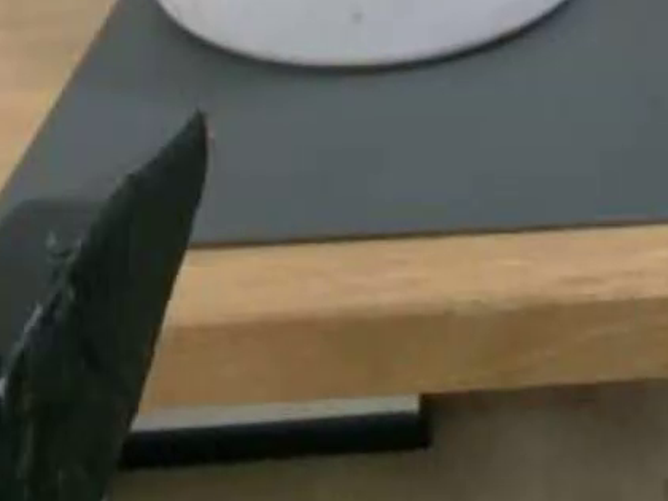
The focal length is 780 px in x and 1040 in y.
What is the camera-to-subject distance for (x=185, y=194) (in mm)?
124

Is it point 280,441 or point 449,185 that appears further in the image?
point 280,441

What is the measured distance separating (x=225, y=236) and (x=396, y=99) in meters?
0.07

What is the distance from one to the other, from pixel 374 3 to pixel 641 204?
0.310 ft

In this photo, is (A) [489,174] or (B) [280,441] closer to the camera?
(A) [489,174]

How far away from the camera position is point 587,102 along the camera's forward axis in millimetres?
233

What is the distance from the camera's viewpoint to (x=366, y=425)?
1.20m

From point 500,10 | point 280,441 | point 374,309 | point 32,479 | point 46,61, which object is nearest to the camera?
point 32,479

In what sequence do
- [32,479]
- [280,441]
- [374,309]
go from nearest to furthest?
[32,479] → [374,309] → [280,441]

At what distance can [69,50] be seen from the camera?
29.8cm

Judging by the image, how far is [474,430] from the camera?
120.6cm

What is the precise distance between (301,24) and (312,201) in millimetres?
56

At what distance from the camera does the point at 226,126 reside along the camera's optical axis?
24.4 centimetres

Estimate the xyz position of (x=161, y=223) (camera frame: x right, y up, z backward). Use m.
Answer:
(-0.024, 0.003, -0.116)

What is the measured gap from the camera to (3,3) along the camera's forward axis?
33.4 centimetres

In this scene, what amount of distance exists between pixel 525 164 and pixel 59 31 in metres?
0.19

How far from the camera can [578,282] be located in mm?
186

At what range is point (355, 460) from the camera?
3.972ft

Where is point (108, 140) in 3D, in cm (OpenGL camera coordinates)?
(-6.8, 2.6, -24.7)

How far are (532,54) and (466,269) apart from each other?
8.9 centimetres

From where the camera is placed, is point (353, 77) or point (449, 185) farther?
point (353, 77)

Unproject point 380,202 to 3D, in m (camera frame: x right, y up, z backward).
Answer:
(0.013, 0.010, -0.212)
